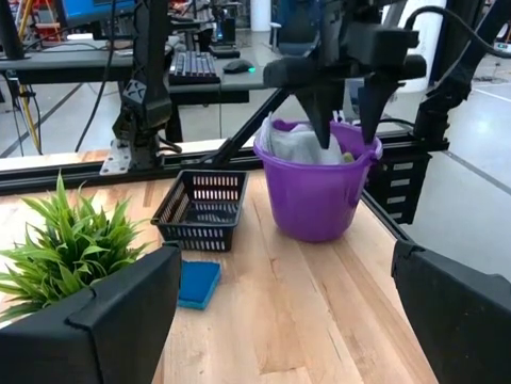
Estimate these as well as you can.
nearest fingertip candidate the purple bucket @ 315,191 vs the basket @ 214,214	The purple bucket.
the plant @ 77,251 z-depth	27 cm.
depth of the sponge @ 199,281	40 cm.
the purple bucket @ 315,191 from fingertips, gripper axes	6 cm right, 8 cm down and 31 cm forward.
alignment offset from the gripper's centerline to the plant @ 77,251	15 cm left and 8 cm down.
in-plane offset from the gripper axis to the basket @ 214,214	8 cm left and 16 cm down.
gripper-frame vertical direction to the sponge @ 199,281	Down.
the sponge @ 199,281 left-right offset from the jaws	8 cm left.
